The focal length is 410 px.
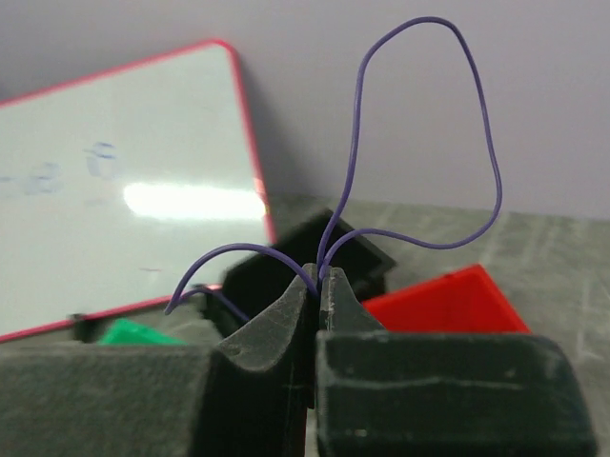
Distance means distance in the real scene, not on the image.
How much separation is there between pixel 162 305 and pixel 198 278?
0.08m

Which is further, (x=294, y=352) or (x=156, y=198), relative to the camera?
(x=156, y=198)

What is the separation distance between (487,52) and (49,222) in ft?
1.80

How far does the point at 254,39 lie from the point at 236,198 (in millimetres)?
192

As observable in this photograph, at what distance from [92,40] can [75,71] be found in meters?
0.08

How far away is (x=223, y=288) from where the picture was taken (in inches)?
17.85

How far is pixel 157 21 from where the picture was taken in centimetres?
52.9

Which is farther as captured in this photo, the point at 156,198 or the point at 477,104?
the point at 156,198

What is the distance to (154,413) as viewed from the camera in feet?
0.10

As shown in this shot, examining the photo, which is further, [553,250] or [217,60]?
[217,60]

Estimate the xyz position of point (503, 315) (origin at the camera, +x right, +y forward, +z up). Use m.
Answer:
(0.177, 0.353, -0.077)

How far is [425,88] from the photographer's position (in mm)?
463

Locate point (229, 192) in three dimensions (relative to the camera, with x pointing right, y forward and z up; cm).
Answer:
(-8.9, 50.0, 4.2)

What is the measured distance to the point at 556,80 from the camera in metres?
0.41

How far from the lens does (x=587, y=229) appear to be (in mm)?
483

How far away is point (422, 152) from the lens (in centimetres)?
52.2

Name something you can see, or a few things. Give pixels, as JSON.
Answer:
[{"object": "single purple cable", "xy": [356, 114]}]

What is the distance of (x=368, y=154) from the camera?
1.814ft
